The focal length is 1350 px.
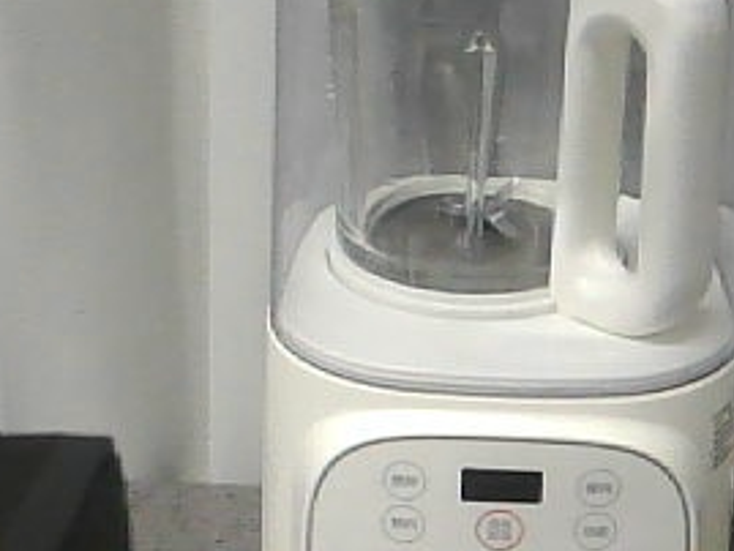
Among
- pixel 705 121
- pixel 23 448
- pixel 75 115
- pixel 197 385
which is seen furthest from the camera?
pixel 197 385

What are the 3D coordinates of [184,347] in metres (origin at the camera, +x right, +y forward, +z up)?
(-0.095, 0.733, -0.038)

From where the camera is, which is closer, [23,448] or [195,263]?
[23,448]

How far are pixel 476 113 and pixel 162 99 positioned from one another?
209 mm

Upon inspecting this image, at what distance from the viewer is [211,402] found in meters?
0.737

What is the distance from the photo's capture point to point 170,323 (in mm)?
728

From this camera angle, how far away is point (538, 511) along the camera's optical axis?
1.673 feet

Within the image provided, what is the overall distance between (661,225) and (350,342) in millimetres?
127

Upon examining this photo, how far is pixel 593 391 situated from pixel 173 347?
0.297 m

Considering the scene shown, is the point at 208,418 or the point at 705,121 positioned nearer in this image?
the point at 705,121

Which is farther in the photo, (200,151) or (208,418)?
(208,418)

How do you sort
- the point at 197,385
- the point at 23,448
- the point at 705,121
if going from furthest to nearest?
the point at 197,385
the point at 705,121
the point at 23,448

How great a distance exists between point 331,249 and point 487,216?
0.232ft

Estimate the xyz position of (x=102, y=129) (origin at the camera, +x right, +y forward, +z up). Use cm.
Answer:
(-13.0, 68.2, 7.3)

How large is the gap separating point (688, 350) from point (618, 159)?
0.263 ft

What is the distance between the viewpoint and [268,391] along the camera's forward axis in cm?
55.9

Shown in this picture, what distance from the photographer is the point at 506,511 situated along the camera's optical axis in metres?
0.511

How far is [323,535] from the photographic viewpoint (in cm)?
52.8

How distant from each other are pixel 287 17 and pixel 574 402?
0.195 metres

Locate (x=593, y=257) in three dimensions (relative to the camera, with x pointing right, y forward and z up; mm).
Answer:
(91, 535, 7)

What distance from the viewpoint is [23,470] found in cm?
10.6

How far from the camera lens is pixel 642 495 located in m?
0.504

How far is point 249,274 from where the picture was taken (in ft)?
2.274
